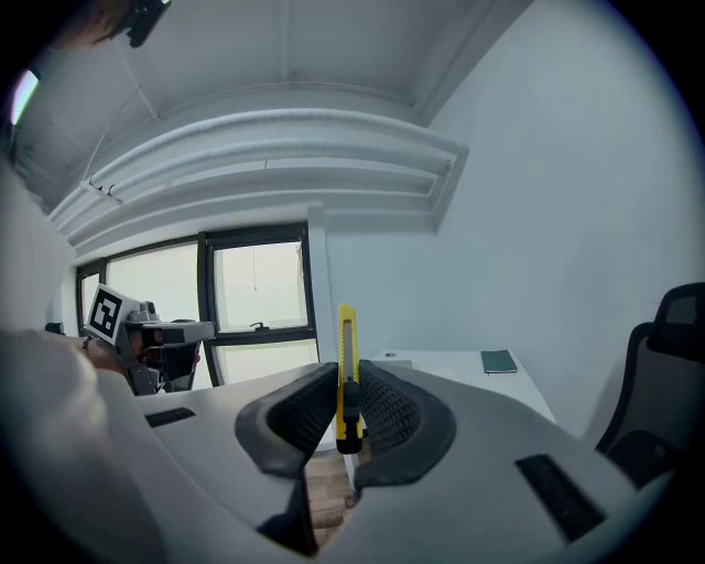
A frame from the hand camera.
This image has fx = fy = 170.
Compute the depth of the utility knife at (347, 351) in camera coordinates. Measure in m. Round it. 0.11 meters
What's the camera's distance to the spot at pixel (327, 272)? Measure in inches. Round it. 41 inches
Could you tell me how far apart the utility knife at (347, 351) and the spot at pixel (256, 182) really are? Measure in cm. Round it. 135 centimeters
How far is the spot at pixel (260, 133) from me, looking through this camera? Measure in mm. 647 millimeters
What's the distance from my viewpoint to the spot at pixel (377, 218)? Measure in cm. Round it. 120 centimeters
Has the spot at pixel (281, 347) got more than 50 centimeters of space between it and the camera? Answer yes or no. yes
